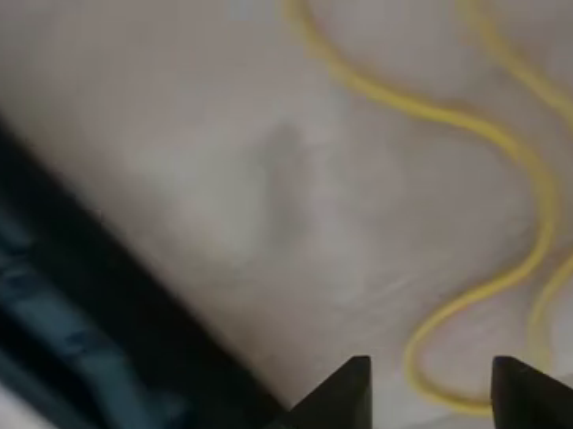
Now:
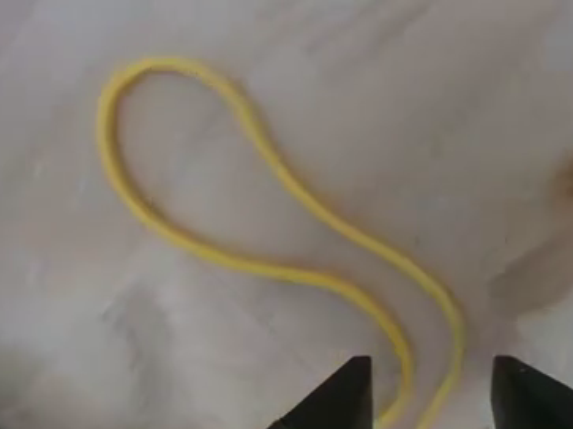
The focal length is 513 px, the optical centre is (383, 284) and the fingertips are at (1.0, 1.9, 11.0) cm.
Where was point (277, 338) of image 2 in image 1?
[414, 181]
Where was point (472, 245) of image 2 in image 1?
out of view
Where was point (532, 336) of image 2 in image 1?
out of view
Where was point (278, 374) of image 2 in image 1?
[405, 216]
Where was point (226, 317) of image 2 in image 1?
[367, 157]
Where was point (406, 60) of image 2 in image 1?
out of view
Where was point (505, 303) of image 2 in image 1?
out of view
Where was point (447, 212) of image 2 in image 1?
out of view
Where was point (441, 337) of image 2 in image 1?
out of view
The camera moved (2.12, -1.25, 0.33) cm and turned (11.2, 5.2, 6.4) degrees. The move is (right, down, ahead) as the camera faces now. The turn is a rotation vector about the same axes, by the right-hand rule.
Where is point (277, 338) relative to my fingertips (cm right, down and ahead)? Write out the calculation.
Match in image 1: (414, 181)
Lens distortion: small
With the camera's turn undone = (414, 181) rotated by (-11.2, -5.2, -6.4) degrees = (361, 282)
Parallax in x = 361 − 277 = 84 px
Pixels from centre = 361 − 383 = -22 px
Depth = (focal length × move right − pixels from centre × move ahead) / parallax = (513 × 2.12 − (-22) × 0.33) / 84 = (1087.56 − (-7.26)) / 84 = 1094.82 / 84 = 13.0 cm
Right of the camera = (x − centre x) × depth / focal length = (277 − 383) × 13.0 / 513 = -2.7 cm
Down from the camera = (y − centre y) × depth / focal length = (338 − 284) × 13.0 / 513 = 1.4 cm
From the fingertips = (right, down, depth) − fingertips = (-2.7, 1.4, 13.0) − (1.0, 1.9, 11.0) = (-3.7, -0.5, 2.0) cm
Between the fingers? no
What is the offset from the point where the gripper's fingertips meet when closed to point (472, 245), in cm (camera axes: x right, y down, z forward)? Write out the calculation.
Match in image 1: out of view, so can't triangulate
Estimated depth ≈ 10.4 cm
Right of the camera = (x − centre x) × depth / focal length = (472 − 383) × 10.4 / 513 = 1.8 cm
Down from the camera = (y − centre y) × depth / focal length = (245 − 284) × 10.4 / 513 = -0.8 cm
From the fingertips = (right, down, depth) − fingertips = (1.8, -0.8, 10.4) − (1.0, 1.9, 11.0) = (0.8, -2.7, -0.6) cm
Between the fingers? no
